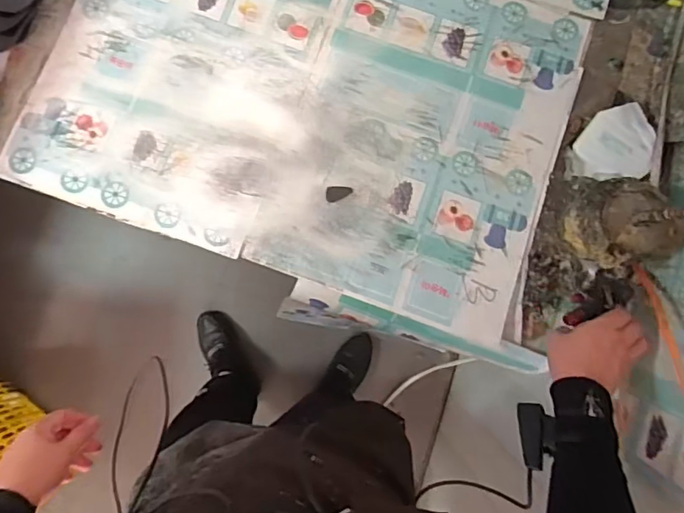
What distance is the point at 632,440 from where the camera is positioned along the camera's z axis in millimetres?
687

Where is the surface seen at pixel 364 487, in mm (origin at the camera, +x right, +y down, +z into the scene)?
(20, 210, 505)

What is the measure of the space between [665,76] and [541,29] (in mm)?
202

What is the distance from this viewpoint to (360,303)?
2.501 ft

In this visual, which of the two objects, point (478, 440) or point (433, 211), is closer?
point (433, 211)

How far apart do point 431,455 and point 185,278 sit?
877mm

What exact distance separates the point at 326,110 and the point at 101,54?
14.19 inches

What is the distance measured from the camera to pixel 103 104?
75.2cm

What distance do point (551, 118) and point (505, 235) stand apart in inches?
7.81

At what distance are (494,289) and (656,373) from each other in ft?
0.73

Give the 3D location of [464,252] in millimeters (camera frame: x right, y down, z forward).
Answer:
(178, -11, 752)

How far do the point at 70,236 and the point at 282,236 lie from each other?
1.05 m

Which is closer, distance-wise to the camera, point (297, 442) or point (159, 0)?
point (297, 442)

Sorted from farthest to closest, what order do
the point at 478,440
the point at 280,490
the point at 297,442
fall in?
the point at 478,440
the point at 297,442
the point at 280,490

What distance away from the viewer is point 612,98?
2.465 feet

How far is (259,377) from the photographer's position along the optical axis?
4.836 feet

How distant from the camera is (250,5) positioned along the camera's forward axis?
0.76m

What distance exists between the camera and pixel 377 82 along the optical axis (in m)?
0.77

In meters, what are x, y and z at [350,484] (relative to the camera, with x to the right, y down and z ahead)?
(0.007, 0.207, 0.503)

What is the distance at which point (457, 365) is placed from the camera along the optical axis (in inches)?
58.41

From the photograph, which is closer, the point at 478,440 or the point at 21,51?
the point at 21,51

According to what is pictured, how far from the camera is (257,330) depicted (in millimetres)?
1596

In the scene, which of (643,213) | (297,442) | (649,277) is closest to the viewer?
(297,442)
